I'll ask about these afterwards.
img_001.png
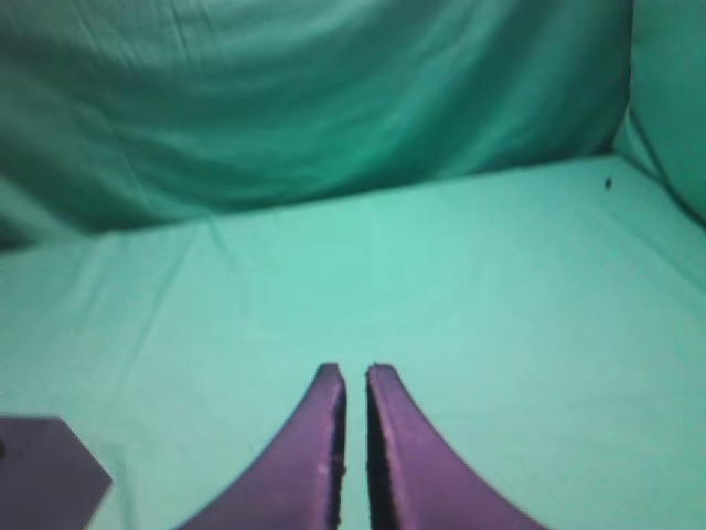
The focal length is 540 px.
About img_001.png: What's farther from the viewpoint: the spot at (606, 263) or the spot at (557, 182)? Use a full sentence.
Seen from the camera, of the spot at (606, 263) and the spot at (557, 182) the further one is the spot at (557, 182).
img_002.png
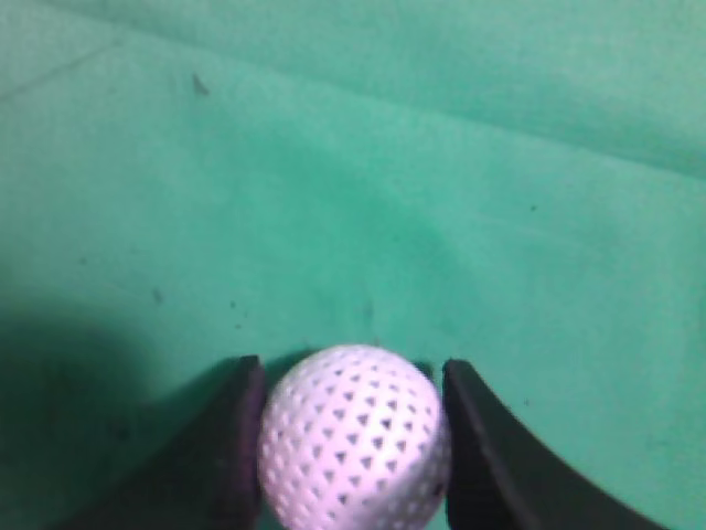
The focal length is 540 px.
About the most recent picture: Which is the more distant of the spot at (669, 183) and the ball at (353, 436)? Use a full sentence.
Given the spot at (669, 183) and the ball at (353, 436), the farther one from the lens is the spot at (669, 183).
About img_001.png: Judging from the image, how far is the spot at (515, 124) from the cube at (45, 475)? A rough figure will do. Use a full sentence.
As the crow flies, the spot at (515, 124) to the cube at (45, 475) is 52 cm.
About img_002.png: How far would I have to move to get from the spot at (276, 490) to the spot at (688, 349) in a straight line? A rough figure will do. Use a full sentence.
The direct distance between the spot at (276, 490) and the spot at (688, 349) works out to 11 cm.
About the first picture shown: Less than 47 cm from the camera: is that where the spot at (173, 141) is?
No.
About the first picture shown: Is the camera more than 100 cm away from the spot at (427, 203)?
No.
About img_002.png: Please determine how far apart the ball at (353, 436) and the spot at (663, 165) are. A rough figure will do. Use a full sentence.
The 3D distance between the ball at (353, 436) and the spot at (663, 165) comes to 10 cm.
